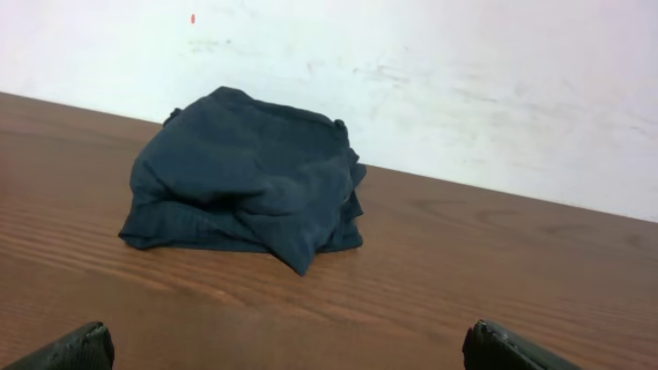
do i go right to grab the black fabric at pixel (248, 174)? Answer yes or no.

No.

Give the depth of the black fabric at pixel (248, 174) relative to the camera. Answer in mm.

346 mm.

